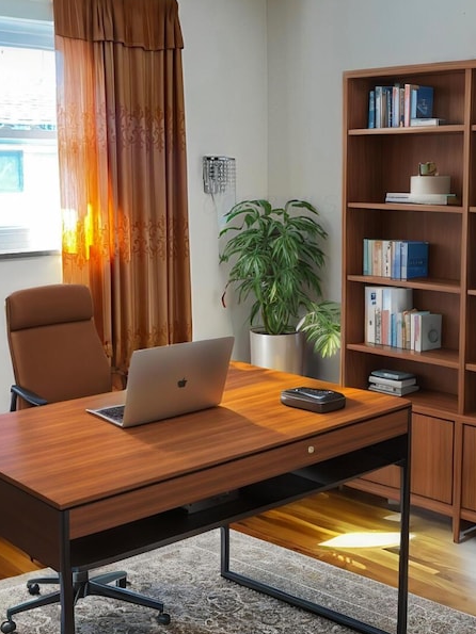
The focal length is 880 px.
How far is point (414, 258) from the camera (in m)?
4.320
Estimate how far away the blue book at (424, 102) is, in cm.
428.1
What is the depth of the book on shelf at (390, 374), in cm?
443.4
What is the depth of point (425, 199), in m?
4.213
